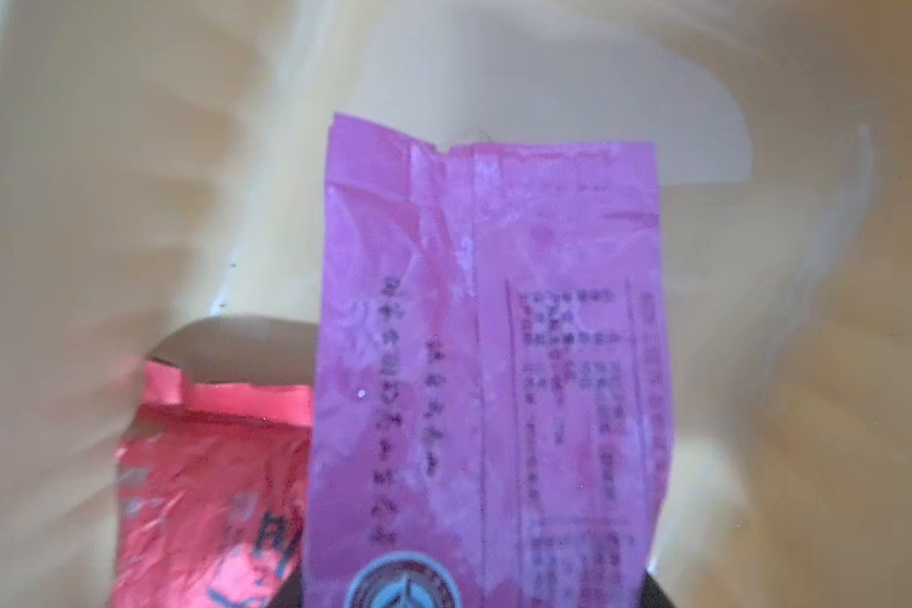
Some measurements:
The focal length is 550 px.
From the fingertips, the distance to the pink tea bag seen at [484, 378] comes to 4 centimetres.
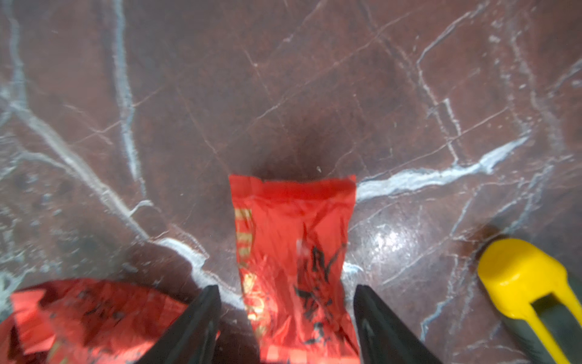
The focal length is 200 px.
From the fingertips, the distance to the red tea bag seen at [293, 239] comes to 3 centimetres.
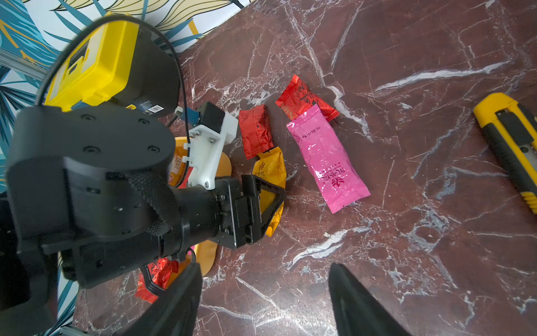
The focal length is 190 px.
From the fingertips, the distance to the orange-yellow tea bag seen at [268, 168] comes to 19 centimetres.
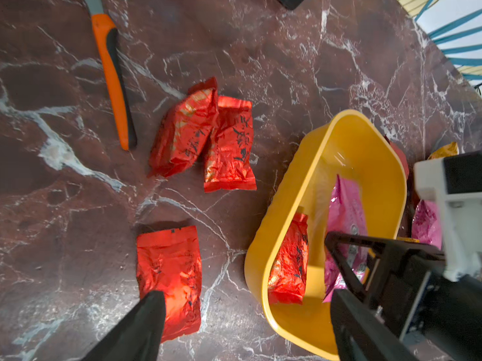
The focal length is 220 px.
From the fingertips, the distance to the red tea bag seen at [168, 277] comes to 13 centimetres.
